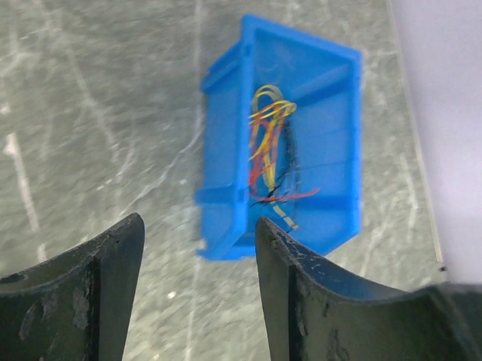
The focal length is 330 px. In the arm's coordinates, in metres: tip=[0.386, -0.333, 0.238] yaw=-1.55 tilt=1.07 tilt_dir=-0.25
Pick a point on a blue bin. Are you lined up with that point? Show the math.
Blue bin: pixel (223, 150)
Spot straight below the gripper: (115, 220)
Error right in the picture: about 0.095 m
Error up in the picture: about 0.073 m
Picture right, in the arm's axes = (cos(yaw), sin(yaw)) = (cos(-1.55), sin(-1.55)) = (0.021, -1.000)
Picture up, in the arm's axes = (-sin(yaw), cos(yaw)) = (1.000, 0.021)
Move = error right * picture right + error up * picture up = 0.095 * (0.021, -1.000) + 0.073 * (1.000, 0.021) = (0.075, -0.093) m
Goal = tip + move = (0.386, -0.333) + (0.075, -0.093) = (0.461, -0.426) m
Length of the move = sqrt(0.075^2 + (-0.093)^2) = 0.119 m
Lined up (within 0.02 m)? 0.119 >= 0.02, so no
